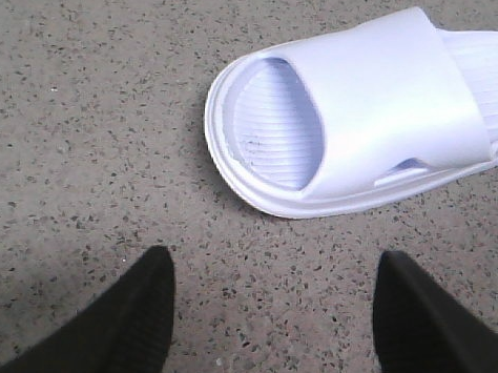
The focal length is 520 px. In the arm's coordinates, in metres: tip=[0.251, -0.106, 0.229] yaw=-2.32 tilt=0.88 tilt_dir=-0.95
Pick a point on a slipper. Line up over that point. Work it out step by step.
Slipper: pixel (357, 119)
Where the gripper would land: (201, 346)
Gap right in the picture ≈ 0.054 m
Gap up in the picture ≈ 0.092 m
Picture right, in the arm's axes = (cos(yaw), sin(yaw)) = (cos(-2.32), sin(-2.32)) = (-0.681, -0.732)
Picture up, in the arm's axes = (-sin(yaw), cos(yaw)) = (0.732, -0.681)
Move = gap right · picture right + gap up · picture up = 0.054 · (-0.681, -0.732) + 0.092 · (0.732, -0.681) = (0.031, -0.102) m
New position = tip + move = (0.251, -0.106) + (0.031, -0.102) = (0.282, -0.208) m
Distance to move = √(0.031² + (-0.102)²) = 0.107 m
Lined up already (within 0.02 m)? 0.107 ≥ 0.02, so no
